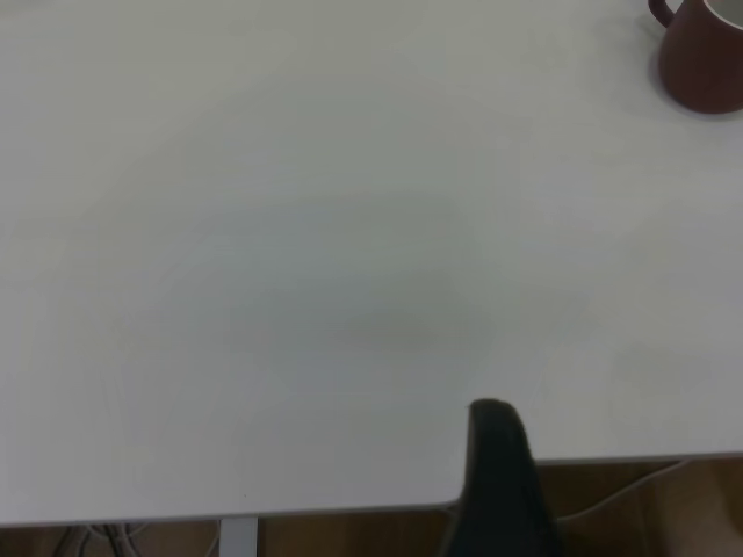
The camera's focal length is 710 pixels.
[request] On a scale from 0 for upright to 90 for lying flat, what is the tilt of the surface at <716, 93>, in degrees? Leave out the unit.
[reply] 3
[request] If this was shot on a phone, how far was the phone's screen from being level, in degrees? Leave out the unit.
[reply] 25
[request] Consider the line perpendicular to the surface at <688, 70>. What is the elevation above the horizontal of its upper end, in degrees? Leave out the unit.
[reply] 1
